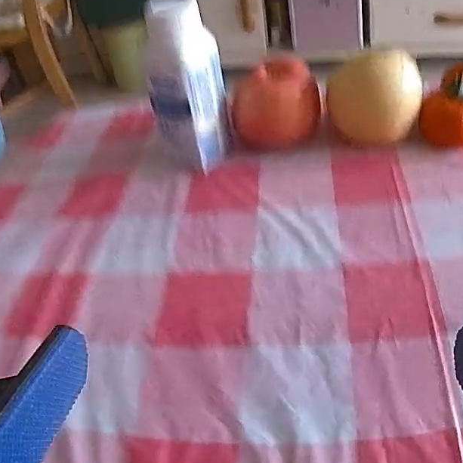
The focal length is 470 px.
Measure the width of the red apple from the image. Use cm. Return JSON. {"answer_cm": 7.9}
